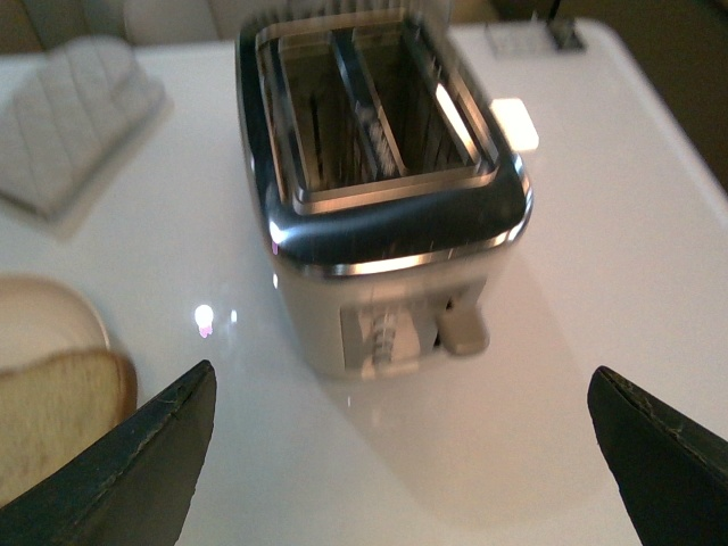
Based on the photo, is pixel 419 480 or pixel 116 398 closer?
pixel 116 398

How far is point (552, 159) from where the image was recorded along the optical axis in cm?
52.9

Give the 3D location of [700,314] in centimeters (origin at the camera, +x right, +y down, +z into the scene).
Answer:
(31.6, 3.4, 42.2)

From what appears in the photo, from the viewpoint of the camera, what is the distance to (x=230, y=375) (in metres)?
0.39

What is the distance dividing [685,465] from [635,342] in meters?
0.39

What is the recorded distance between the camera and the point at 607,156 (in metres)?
0.53

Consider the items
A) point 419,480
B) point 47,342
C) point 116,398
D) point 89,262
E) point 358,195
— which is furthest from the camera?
point 89,262

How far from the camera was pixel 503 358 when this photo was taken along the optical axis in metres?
0.40

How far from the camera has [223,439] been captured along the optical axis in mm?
359

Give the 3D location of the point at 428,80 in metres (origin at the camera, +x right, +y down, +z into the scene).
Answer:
(0.043, -0.134, 0.305)

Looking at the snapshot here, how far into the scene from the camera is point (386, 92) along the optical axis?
37.2 cm

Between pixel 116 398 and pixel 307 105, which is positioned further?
pixel 307 105

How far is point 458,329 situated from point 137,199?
1.295 ft

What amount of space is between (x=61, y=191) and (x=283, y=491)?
0.37 m

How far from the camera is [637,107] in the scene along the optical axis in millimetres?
581

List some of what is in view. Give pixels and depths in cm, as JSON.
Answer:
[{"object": "bread", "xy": [51, 411], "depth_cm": 31.4}, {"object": "toaster", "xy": [381, 193], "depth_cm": 24.0}]

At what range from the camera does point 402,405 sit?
374 mm
